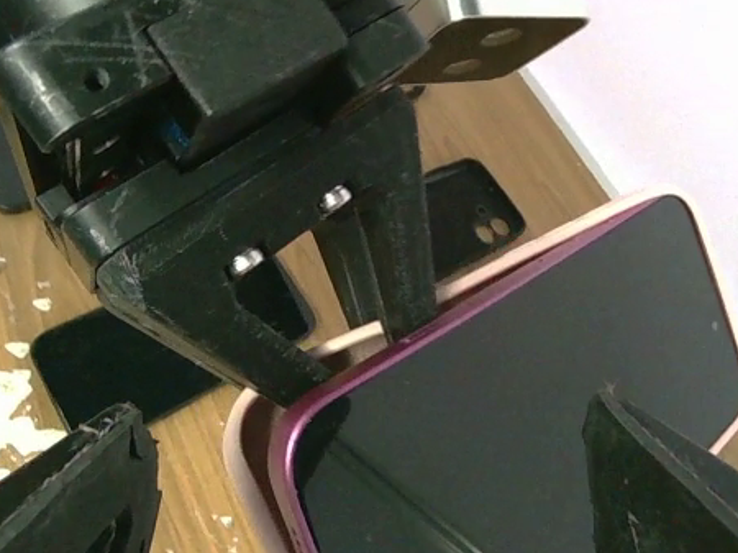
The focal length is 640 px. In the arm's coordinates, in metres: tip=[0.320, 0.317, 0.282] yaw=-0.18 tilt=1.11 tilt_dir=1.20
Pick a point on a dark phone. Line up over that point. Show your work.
Dark phone: pixel (443, 494)
Going straight down, the gripper lands at: (337, 465)
Error right in the image ≈ 0.024 m
Error up in the image ≈ -0.002 m
Image right, in the arm's axes = (cos(yaw), sin(yaw)) = (cos(-0.18), sin(-0.18)) = (0.984, -0.179)
Image up, in the arm's axes = (-sin(yaw), cos(yaw)) = (0.179, 0.984)
Move = error right × image right + error up × image up = 0.024 × (0.984, -0.179) + (-0.002) × (0.179, 0.984) = (0.023, -0.006) m
Target = tip + move = (0.320, 0.317) + (0.023, -0.006) = (0.343, 0.311) m
Distance to move = √(0.023² + (-0.006)²) = 0.024 m
Lined up already (within 0.02 m)? 0.024 ≥ 0.02, so no
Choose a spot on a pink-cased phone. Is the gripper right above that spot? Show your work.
Pink-cased phone: pixel (255, 419)
Going straight down, the gripper lands at: (337, 465)
Error right in the image ≈ -0.011 m
Error up in the image ≈ 0.012 m
Image right, in the arm's axes = (cos(yaw), sin(yaw)) = (cos(-0.18), sin(-0.18)) = (0.984, -0.179)
Image up, in the arm's axes = (-sin(yaw), cos(yaw)) = (0.179, 0.984)
Move = error right × image right + error up × image up = -0.011 × (0.984, -0.179) + 0.012 × (0.179, 0.984) = (-0.009, 0.014) m
Target = tip + move = (0.320, 0.317) + (-0.009, 0.014) = (0.311, 0.331) m
Distance to move = √((-0.009)² + 0.014²) = 0.017 m
Lined up (within 0.02 m)? 0.017 < 0.02, so yes
